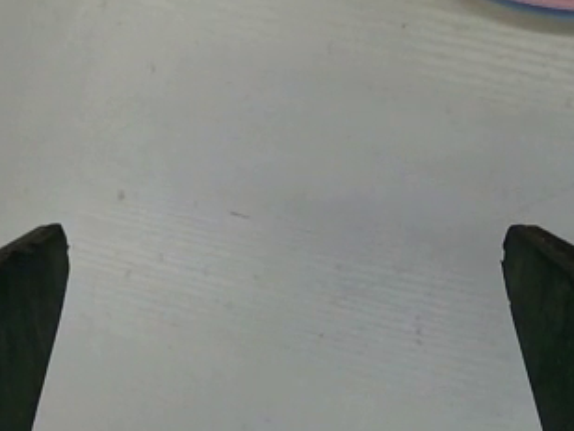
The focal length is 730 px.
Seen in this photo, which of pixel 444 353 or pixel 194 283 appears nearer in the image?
pixel 444 353

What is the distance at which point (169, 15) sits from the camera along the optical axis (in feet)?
1.113

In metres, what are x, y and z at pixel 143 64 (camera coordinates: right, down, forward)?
(-0.069, -0.073, 0.347)

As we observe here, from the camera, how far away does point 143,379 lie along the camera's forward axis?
14.68 inches

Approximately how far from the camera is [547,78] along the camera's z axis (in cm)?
29.7

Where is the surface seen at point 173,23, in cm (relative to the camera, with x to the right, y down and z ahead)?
(-5.4, -9.1, 33.9)

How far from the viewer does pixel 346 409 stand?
1.131ft

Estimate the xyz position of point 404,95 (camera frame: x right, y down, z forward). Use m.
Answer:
(0.051, -0.052, 0.315)

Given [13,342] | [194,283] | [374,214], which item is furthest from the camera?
[194,283]

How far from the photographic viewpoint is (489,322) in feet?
1.049

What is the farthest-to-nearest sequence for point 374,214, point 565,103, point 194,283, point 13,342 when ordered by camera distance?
point 194,283 > point 374,214 > point 565,103 > point 13,342

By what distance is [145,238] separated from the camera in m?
0.361

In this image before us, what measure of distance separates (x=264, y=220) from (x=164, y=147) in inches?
2.37

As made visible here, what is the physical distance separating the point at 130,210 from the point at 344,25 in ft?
0.452

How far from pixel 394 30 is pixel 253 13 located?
0.066 meters

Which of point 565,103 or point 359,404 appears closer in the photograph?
point 565,103

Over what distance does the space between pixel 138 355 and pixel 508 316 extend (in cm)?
17.8

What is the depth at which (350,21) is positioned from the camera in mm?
316

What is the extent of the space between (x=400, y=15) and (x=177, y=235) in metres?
0.147

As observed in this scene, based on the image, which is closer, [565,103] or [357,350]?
[565,103]

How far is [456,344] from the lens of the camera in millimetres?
326

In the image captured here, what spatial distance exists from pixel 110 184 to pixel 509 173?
189 mm

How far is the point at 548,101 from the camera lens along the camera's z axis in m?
0.298
